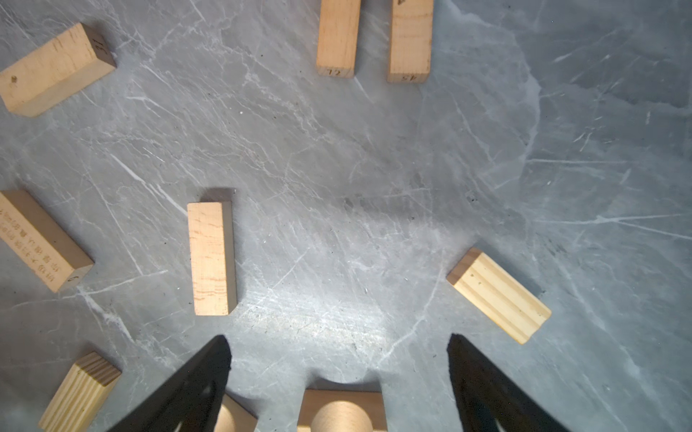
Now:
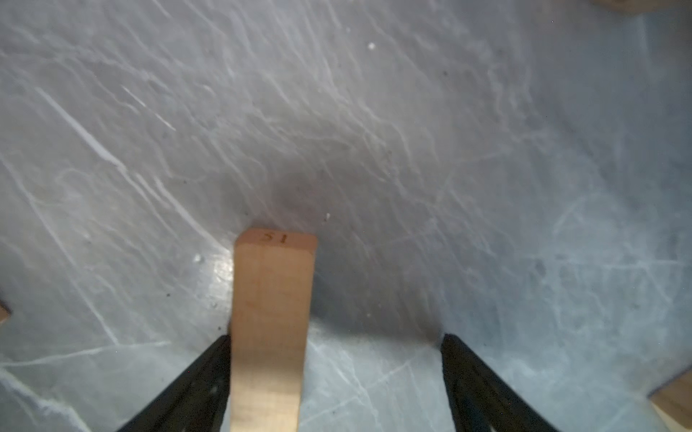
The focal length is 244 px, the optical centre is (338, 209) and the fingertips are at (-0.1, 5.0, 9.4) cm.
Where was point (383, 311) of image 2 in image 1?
[271, 238]
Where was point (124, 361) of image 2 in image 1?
[145, 284]
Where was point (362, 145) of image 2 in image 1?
[245, 155]
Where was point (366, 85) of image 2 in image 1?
[241, 128]
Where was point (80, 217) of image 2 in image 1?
[126, 208]
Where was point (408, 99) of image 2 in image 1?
[261, 131]
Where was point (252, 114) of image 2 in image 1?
[195, 149]
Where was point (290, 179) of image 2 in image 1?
[215, 175]
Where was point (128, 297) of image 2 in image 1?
[147, 247]
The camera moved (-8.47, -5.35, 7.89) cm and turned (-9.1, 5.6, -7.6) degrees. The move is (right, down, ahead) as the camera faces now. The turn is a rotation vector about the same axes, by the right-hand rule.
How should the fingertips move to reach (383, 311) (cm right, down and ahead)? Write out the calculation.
Same point in image 1: (271, 238)
Lens distortion: small
With the camera's turn undone = (271, 238) rotated by (9.1, -5.6, 7.6) degrees = (244, 189)
Shift in x = 244 − 383 = -139 px
Pixels from centre = 244 − 338 = -94 px
Depth = (focal length × move right − pixels from centre × move ahead) / shift = (244 × (-8.47) − (-94) × 7.89) / (-139) = (-2066.68 − (-741.66)) / (-139) = -1325.02 / (-139) = 9.5 cm
Right of the camera ≈ 1.8 cm
Down from the camera ≈ 3.8 cm
Offset = (right, down, depth) − fingertips = (1.8, 3.8, 9.5) − (-0.1, 5.0, 9.4) = (1.9, -1.2, 0.1) cm
Between the fingers? maybe
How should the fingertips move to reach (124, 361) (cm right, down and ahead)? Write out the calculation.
Same point in image 1: (145, 284)
Lens distortion: small
With the camera's turn undone = (145, 284) rotated by (9.1, -5.6, 7.6) degrees = (103, 219)
Shift in y = 219 − 361 = -142 px
Pixels from centre = 219 − 209 = 10 px
Depth = (focal length × move down − pixels from centre × move ahead) / shift = (244 × (-5.35) − 10 × 7.89) / (-142) = (-1305.4 − 78.9) / (-142) = -1384.3 / (-142) = 9.7 cm
Right of the camera ≈ -8.5 cm
Down from the camera ≈ 5.7 cm
Offset = (right, down, depth) − fingertips = (-8.5, 5.7, 9.7) − (-0.1, 5.0, 9.4) = (-8.4, 0.7, 0.3) cm
Between the fingers? no
